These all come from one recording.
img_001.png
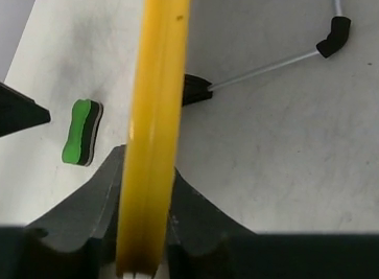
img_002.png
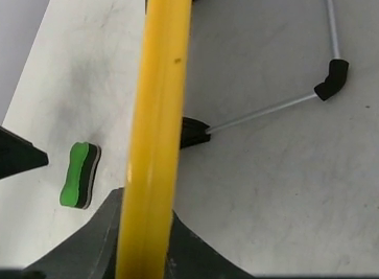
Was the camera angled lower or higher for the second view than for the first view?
higher
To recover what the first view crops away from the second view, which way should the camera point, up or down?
up
